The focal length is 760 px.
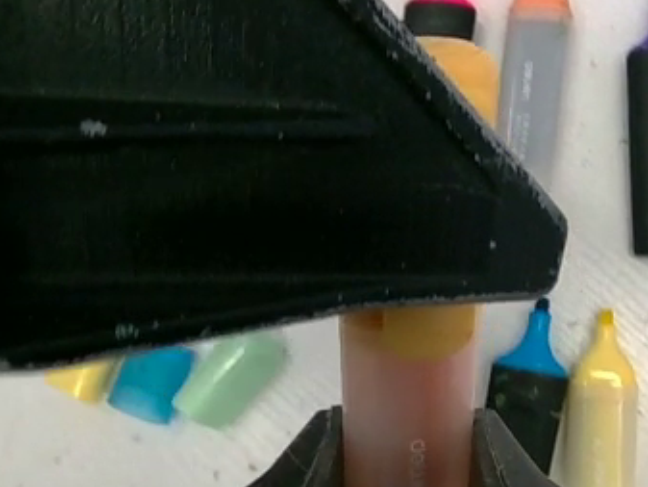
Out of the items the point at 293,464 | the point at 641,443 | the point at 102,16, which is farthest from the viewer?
the point at 641,443

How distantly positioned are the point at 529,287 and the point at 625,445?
6.88 inches

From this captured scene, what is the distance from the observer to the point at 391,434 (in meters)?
0.125

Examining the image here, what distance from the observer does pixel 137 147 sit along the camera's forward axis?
8.1 centimetres

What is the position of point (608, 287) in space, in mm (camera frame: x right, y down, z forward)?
(103, 16, 265)

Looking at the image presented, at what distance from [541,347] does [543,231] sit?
170 millimetres

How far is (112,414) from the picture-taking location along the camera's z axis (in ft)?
1.026

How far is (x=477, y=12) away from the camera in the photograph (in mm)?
294

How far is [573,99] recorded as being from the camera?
10.98 inches

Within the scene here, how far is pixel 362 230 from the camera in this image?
9.1 centimetres

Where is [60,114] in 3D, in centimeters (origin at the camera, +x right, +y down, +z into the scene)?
(-2.5, -1.2, 7.8)

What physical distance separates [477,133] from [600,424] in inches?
7.43

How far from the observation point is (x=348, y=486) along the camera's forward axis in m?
0.133

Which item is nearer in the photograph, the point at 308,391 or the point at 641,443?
the point at 641,443

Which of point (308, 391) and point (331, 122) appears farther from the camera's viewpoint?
point (308, 391)

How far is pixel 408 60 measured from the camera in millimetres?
85

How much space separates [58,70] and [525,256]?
5.9 centimetres

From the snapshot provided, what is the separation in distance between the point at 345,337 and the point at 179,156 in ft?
0.177

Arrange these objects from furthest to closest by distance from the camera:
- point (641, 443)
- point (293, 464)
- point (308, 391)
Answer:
point (308, 391) → point (641, 443) → point (293, 464)

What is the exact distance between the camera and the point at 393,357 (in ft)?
0.396

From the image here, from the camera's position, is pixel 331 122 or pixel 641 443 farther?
pixel 641 443

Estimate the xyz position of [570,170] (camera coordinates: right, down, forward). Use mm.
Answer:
(91, -27, 275)

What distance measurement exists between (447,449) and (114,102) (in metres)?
0.080
